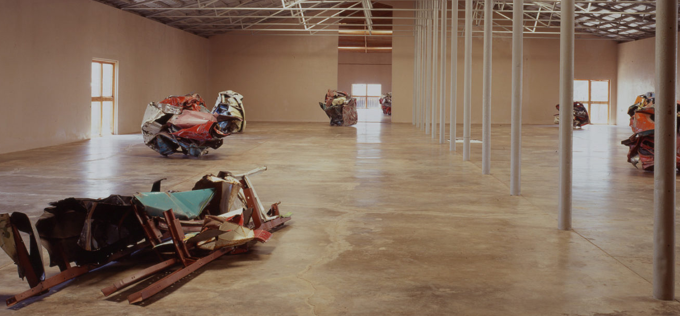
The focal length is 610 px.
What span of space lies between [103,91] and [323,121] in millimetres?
12464

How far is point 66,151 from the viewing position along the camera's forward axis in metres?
14.4

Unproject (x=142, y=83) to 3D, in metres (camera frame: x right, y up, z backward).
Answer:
(-7.19, 2.72, -22.38)

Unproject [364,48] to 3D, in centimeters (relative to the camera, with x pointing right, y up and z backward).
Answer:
(157, 711, -3932)

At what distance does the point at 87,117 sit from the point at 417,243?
1521 cm

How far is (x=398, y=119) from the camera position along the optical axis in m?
30.4

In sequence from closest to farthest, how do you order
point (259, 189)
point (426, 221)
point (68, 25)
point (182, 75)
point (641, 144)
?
point (426, 221)
point (259, 189)
point (641, 144)
point (68, 25)
point (182, 75)

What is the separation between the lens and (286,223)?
6292mm

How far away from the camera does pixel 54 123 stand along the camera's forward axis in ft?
52.9

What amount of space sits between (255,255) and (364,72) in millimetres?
38044

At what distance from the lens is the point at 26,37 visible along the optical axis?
14644 millimetres

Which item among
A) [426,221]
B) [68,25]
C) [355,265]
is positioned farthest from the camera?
[68,25]

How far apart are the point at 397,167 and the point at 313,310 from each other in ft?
25.6

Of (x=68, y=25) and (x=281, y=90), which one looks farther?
(x=281, y=90)

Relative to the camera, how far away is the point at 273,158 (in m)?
12.8

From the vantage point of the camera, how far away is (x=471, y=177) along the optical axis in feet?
32.5

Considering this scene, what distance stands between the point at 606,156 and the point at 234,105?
1145 cm

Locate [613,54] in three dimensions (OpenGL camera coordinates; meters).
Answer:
(13.59, 5.16, -29.72)

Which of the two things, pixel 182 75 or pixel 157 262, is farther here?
pixel 182 75

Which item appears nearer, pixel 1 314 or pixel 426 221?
pixel 1 314

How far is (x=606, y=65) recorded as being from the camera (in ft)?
97.5

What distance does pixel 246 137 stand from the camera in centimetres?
1938

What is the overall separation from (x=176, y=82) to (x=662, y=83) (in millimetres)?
24284
